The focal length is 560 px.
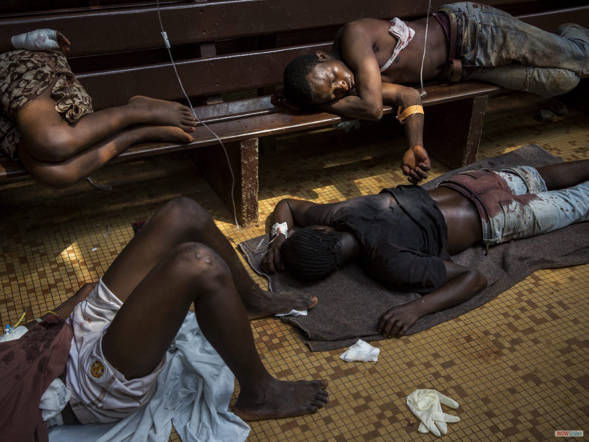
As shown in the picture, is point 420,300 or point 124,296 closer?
point 124,296

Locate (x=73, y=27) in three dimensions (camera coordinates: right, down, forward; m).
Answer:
(-1.26, -1.10, 3.17)

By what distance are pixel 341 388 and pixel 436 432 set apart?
0.41m

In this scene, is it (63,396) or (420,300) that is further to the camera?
(420,300)

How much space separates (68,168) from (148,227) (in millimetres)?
866

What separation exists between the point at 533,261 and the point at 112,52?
272 cm

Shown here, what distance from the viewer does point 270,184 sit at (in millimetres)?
3709

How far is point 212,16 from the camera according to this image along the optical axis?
3.47 metres

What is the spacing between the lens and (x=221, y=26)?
3.53m

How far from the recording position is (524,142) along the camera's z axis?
4164mm

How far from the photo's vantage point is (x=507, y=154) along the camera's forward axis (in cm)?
386

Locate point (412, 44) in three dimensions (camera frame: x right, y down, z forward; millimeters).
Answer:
(771, -1151, 3629)

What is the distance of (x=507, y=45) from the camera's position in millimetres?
3707

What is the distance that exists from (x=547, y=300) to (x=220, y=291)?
176 cm

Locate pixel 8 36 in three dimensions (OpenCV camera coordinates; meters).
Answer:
(-1.51, -0.98, 2.94)

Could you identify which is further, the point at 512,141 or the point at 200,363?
the point at 512,141

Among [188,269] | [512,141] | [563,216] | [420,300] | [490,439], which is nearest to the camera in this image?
[188,269]

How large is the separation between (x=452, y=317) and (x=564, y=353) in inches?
19.4

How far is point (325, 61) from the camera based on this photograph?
3.32 meters

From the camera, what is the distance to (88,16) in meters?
3.16

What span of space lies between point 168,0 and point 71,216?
1519mm

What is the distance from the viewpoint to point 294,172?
384 cm

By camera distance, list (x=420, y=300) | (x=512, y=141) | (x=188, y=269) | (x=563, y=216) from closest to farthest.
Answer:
(x=188, y=269), (x=420, y=300), (x=563, y=216), (x=512, y=141)
